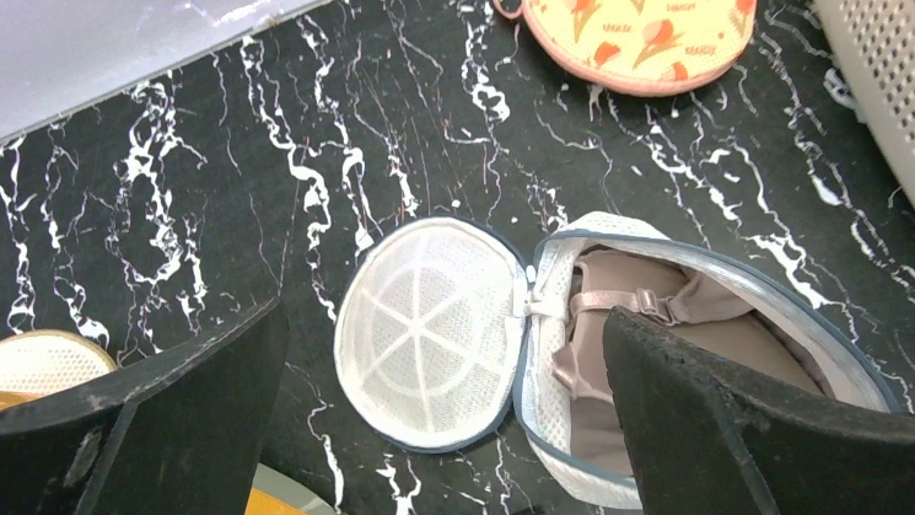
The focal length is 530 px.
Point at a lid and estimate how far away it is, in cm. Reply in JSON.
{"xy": [431, 306], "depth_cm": 36.0}
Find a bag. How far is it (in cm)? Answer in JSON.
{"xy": [638, 14], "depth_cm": 41.2}
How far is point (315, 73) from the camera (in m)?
0.493
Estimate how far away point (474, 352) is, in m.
0.341
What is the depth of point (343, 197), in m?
0.446
